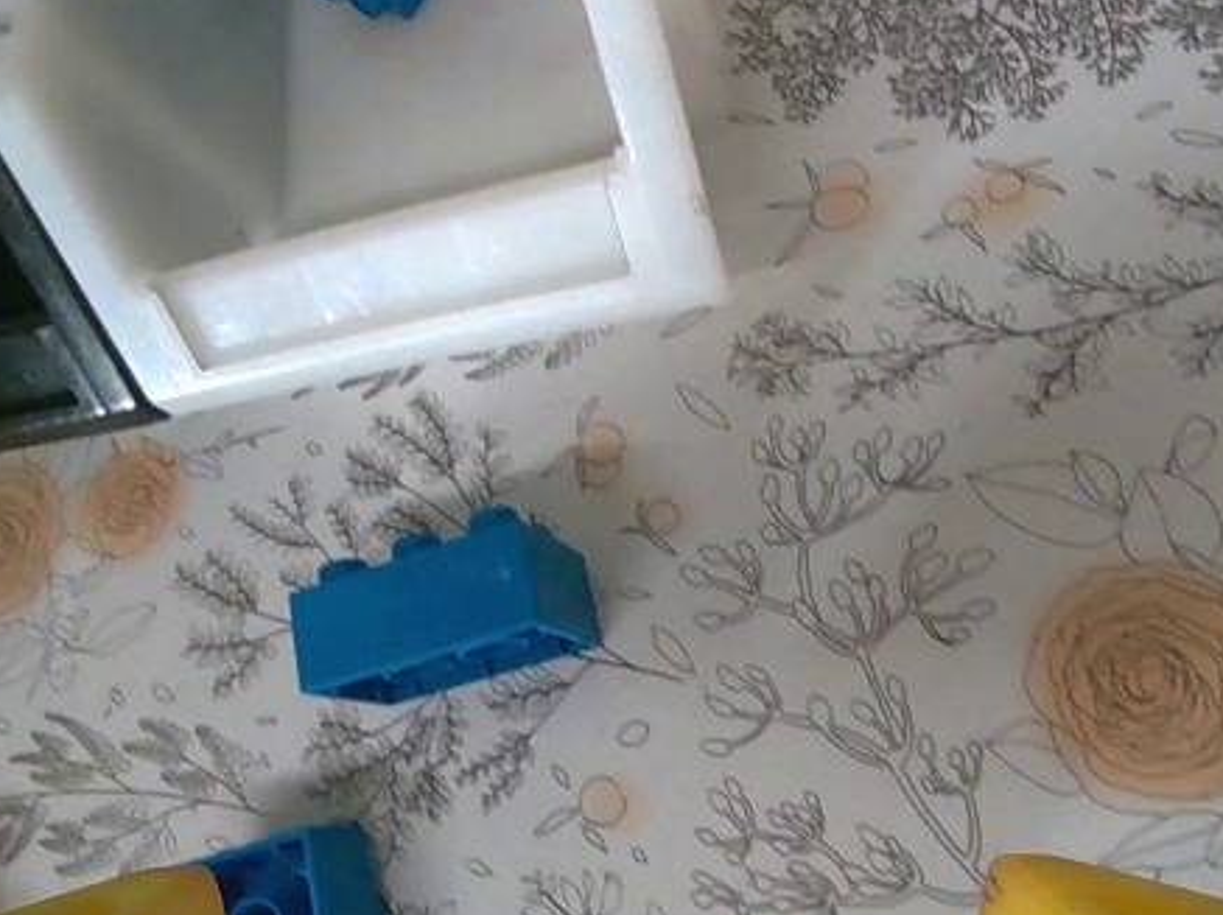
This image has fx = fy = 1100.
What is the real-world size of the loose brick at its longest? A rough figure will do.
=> 55 mm
